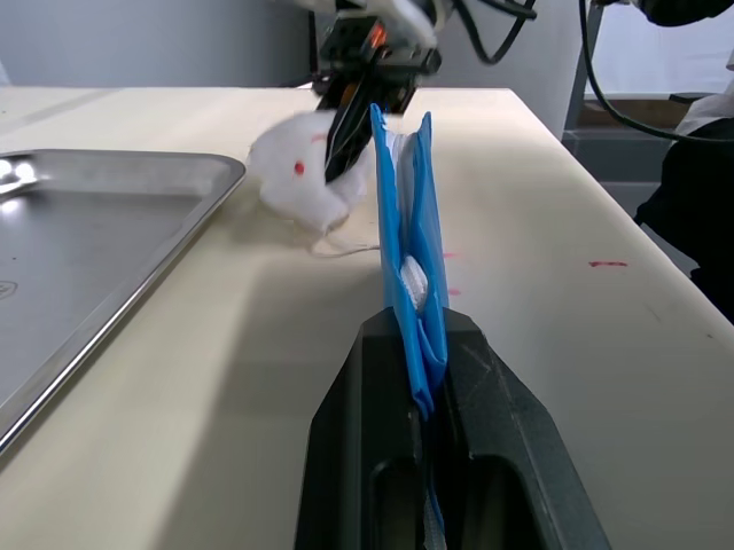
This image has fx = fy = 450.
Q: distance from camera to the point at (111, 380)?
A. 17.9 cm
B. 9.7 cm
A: A
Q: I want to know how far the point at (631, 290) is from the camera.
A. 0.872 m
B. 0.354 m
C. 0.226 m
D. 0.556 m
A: C
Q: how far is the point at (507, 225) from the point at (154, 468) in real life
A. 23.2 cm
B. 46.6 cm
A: A
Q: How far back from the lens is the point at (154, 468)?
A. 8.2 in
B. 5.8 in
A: B
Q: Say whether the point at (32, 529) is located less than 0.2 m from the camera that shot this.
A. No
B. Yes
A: B
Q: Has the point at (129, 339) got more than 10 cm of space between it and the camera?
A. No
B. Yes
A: B
